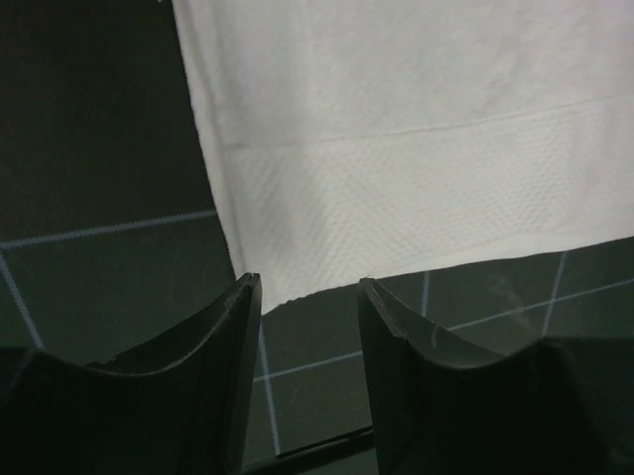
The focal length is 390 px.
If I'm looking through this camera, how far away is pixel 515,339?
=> Pixel 515,339 sits about 0.285 m away.
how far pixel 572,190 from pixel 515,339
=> Somewhere around 0.121 m.
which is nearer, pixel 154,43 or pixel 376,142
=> Pixel 154,43 is nearer the lens.
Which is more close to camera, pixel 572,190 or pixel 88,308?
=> Should be pixel 88,308.
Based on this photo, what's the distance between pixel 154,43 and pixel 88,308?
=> Looks like 0.122 m.
